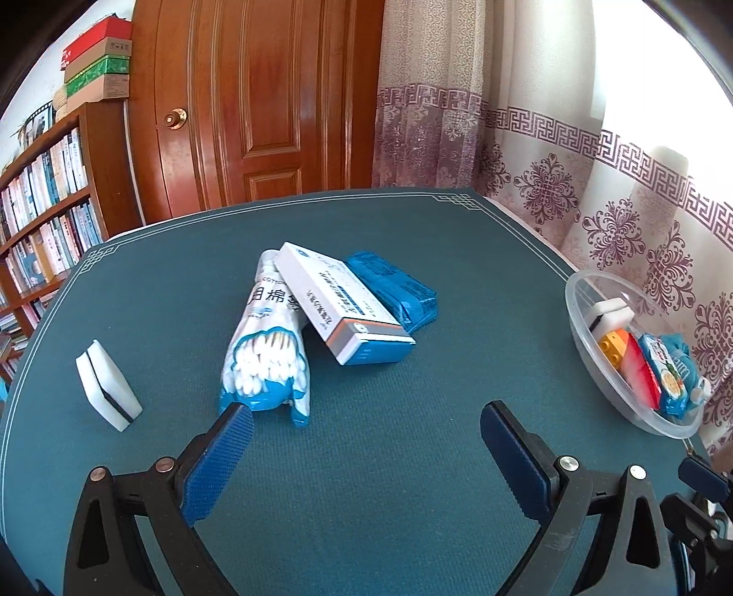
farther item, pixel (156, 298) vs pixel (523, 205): Pixel (523, 205).
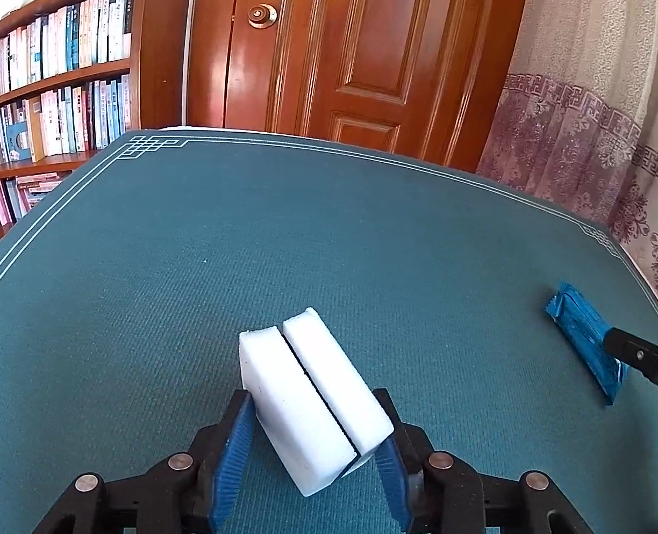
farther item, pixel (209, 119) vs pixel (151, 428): Pixel (209, 119).
